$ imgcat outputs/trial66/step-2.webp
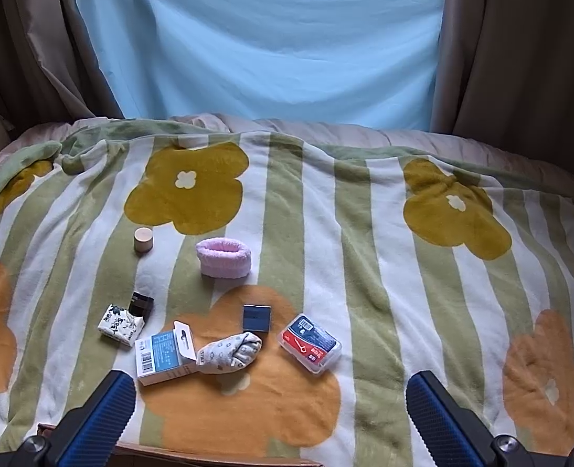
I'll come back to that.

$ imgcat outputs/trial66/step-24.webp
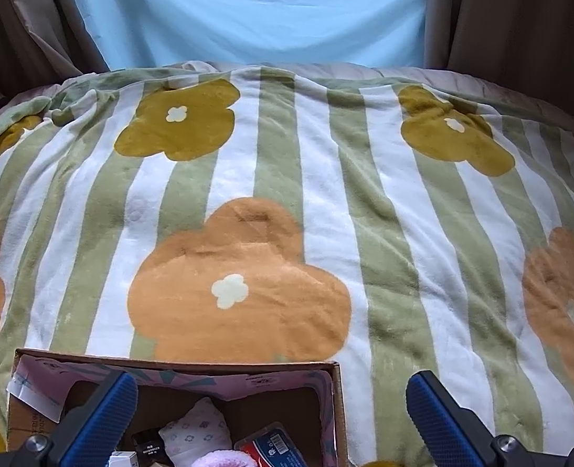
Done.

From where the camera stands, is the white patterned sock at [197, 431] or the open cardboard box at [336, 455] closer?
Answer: open cardboard box
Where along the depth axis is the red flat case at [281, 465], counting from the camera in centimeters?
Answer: 23
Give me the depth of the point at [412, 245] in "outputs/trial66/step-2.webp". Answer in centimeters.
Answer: 43
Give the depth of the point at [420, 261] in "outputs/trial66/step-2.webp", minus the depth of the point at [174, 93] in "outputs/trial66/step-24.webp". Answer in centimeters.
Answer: -21
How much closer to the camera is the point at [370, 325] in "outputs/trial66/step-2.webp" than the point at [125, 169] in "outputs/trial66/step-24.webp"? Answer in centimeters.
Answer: 13
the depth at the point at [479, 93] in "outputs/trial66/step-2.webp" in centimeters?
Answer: 56
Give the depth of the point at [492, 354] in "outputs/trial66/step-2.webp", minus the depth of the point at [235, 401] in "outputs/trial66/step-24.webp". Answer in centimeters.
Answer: 5
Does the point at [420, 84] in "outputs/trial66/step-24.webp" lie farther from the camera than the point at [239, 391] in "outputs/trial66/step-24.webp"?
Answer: yes
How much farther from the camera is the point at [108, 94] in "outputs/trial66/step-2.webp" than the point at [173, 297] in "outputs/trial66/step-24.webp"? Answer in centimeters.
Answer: 21
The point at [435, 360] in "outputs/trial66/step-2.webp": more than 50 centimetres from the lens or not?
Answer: no
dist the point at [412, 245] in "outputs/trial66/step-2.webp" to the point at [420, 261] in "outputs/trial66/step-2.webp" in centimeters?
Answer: 3
